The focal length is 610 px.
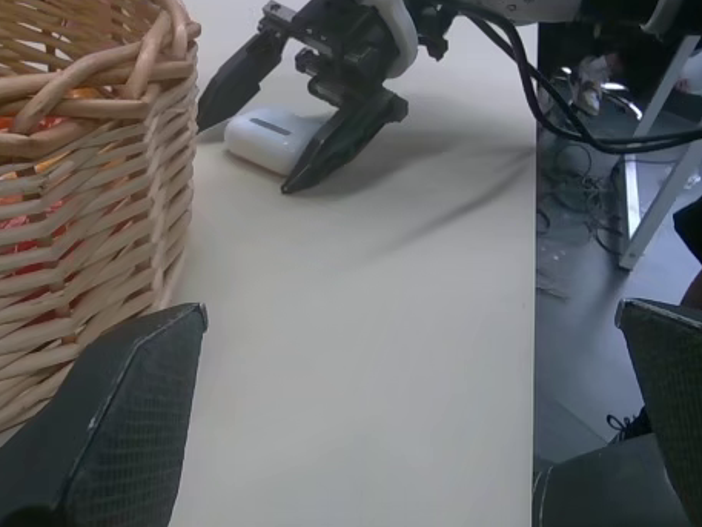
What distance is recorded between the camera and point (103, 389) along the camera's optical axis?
66mm

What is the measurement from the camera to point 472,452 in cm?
20.8

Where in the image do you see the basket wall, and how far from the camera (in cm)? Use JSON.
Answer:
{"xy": [8, 215], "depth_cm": 13.9}

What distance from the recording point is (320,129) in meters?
0.316

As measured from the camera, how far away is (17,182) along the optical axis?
0.136m

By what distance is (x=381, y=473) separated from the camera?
7.66 inches

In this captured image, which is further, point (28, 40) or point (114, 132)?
point (28, 40)

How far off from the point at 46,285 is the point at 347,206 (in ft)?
0.554

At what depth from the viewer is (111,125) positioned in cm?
15.0

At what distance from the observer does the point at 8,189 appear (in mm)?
136

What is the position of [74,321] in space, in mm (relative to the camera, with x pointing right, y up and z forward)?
(-79, -17, 171)

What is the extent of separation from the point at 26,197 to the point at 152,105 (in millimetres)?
43

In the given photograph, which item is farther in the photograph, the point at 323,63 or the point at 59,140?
the point at 323,63

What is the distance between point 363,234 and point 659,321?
0.667 feet

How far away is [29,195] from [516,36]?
10.77 inches

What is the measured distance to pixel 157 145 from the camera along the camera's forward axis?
172 mm

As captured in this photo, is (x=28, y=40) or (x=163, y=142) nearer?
(x=163, y=142)

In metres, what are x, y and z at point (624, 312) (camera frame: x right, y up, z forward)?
(0.046, -0.008, 0.103)
